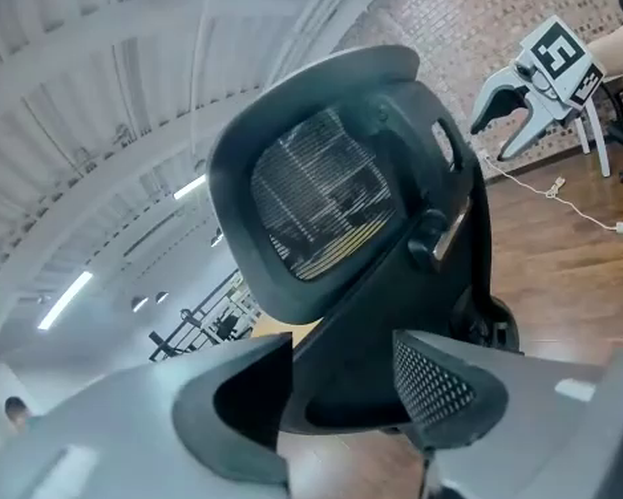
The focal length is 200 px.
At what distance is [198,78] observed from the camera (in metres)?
1.81

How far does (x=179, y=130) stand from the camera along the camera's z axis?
219.2 cm

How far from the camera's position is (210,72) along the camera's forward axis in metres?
1.83

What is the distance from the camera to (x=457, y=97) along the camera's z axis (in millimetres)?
1410

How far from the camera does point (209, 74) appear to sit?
73.25 inches

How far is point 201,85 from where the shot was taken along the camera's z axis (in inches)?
76.31

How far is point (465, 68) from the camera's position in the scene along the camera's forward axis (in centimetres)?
114.7

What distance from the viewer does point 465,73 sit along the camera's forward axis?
1.19 metres

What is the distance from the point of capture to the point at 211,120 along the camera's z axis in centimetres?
240.1
